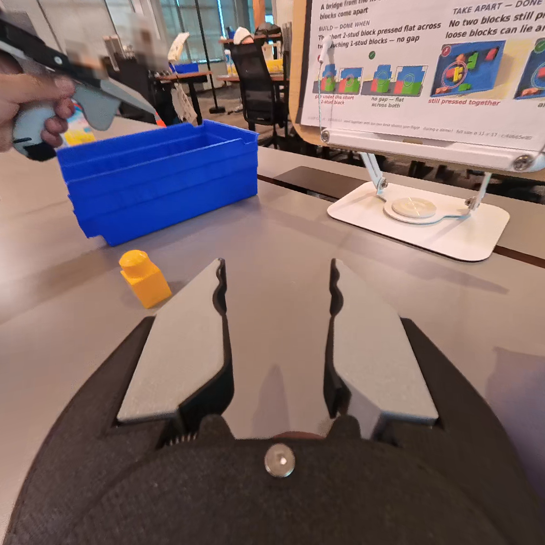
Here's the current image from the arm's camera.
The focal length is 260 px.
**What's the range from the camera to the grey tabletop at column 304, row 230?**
About 38.4 cm.

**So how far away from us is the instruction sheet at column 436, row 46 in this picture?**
About 23.0 cm.

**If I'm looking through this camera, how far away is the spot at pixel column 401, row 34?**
About 24.4 cm.

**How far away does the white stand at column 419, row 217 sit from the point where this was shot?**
About 36.7 cm.

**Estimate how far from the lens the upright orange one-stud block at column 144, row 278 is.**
About 26.8 cm.

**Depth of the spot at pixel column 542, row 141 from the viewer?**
About 20.3 cm.

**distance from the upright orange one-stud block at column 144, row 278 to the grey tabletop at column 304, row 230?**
About 22.5 cm.

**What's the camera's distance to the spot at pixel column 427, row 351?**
About 7.6 cm.

